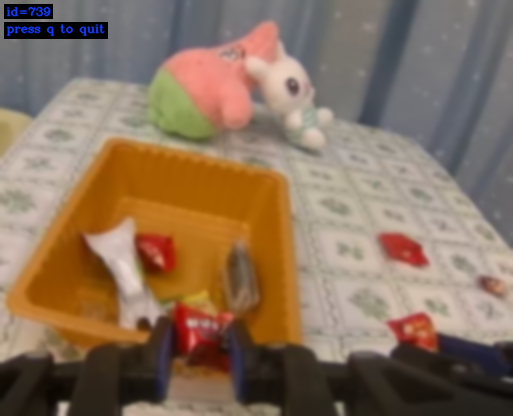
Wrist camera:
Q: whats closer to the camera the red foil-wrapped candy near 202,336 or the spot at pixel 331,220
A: The red foil-wrapped candy near 202,336.
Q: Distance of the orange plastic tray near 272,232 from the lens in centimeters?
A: ~41.0cm.
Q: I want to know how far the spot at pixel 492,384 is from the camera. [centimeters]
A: ~13.4cm.
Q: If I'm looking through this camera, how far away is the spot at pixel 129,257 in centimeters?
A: ~34.0cm.
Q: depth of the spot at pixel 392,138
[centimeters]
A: ~89.7cm.
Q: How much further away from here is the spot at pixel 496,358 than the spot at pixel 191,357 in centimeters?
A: ~4.4cm.
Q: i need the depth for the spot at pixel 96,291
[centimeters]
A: ~34.3cm.
